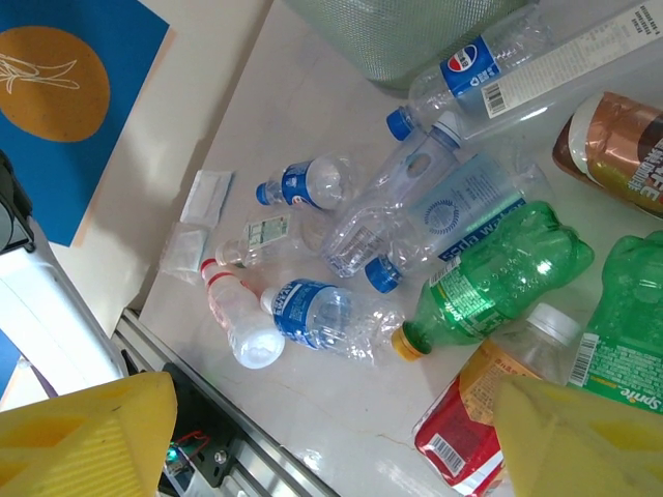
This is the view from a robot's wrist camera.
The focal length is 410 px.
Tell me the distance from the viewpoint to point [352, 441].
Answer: It's about 0.368 m away.
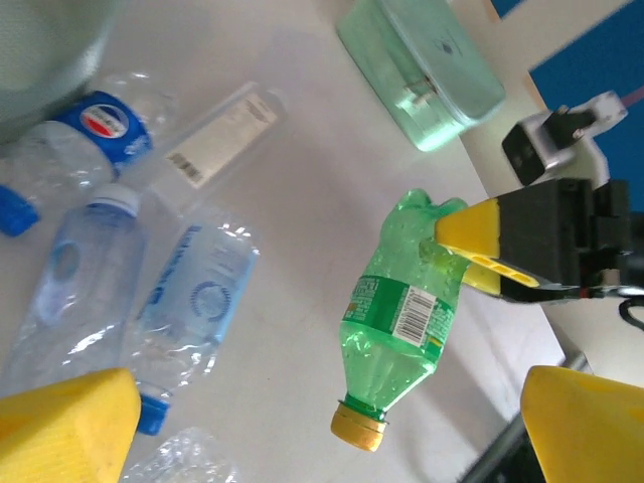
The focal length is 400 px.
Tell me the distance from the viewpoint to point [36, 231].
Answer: It's about 0.265 m away.
